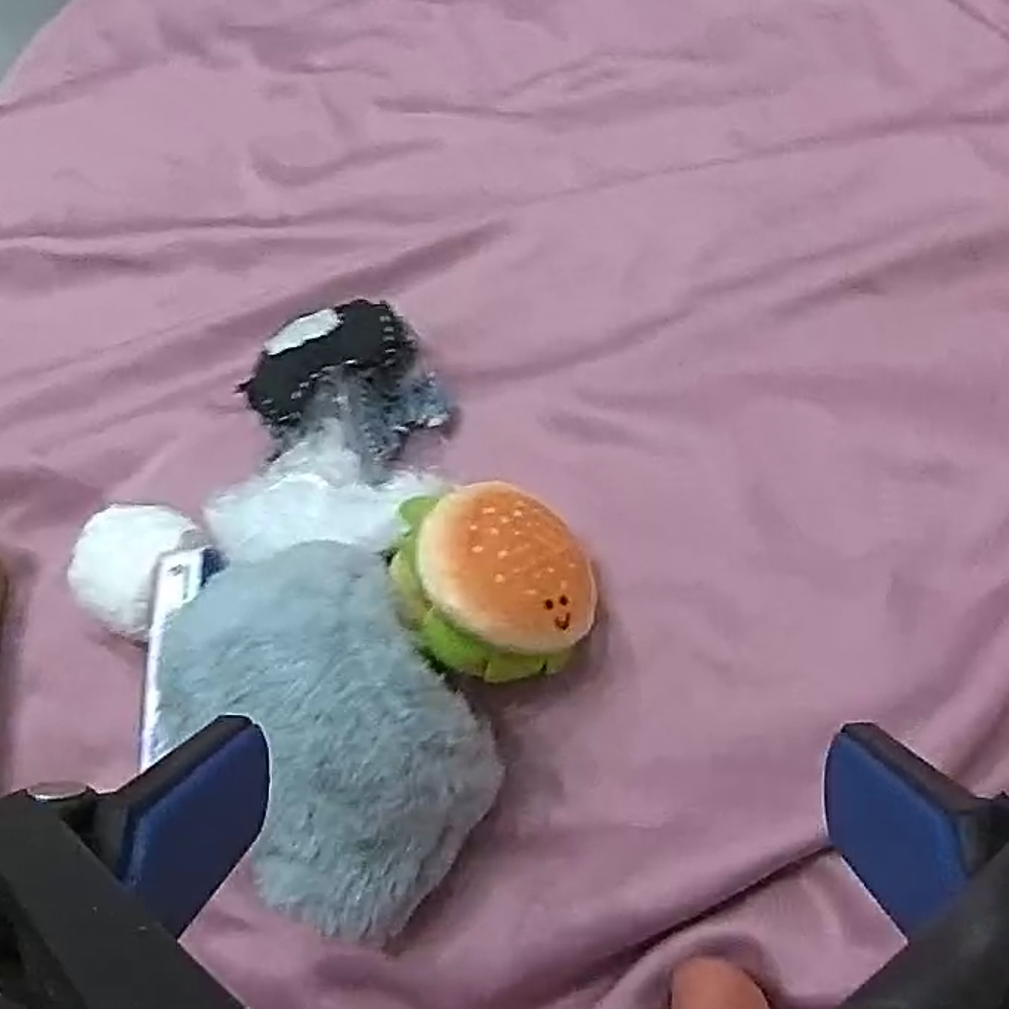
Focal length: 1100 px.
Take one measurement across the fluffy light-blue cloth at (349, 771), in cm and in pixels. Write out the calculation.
Physical size ≈ 9.3 cm
Opposite edges: (222, 572), (428, 893)
Apparent size = sqrt((428 - 222)^2 + (893 - 572)^2) = 381 px
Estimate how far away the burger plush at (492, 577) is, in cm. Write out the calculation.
Physical size ≈ 5.1 cm
Opposite edges: (467, 487), (521, 679)
Apparent size = sqrt((521 - 467)^2 + (679 - 487)^2) = 199 px
Distance = focal length * physical size / apparent size = 1100 * 5.1 / 199 = 28.2 cm
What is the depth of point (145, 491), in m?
0.394
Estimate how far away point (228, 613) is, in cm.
25.4
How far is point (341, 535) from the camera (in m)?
0.313
